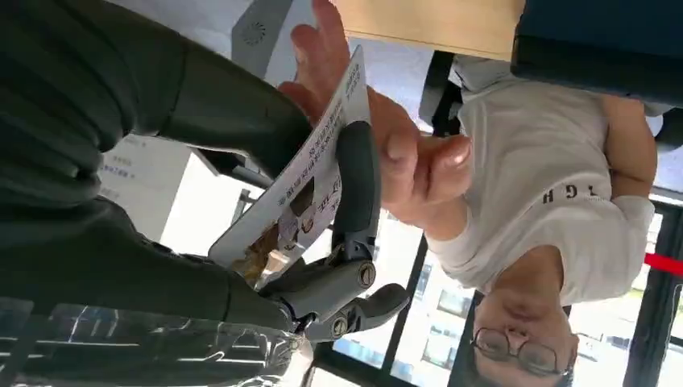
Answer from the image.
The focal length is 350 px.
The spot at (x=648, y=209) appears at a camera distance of 0.63m.
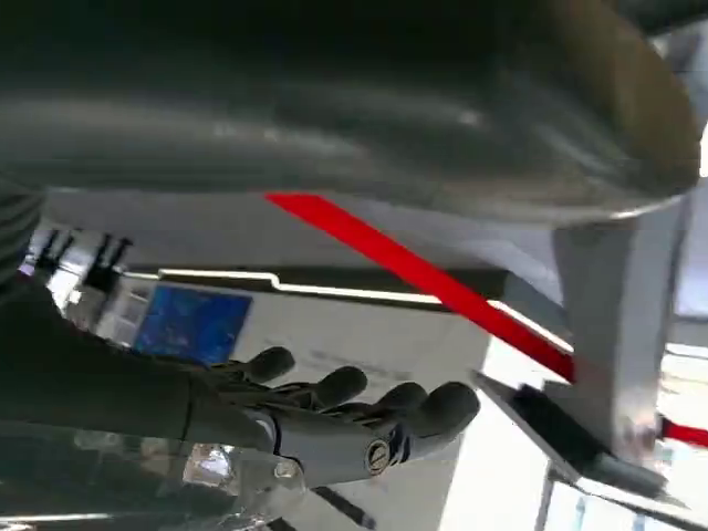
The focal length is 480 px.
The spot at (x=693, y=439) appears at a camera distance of 1.12m.
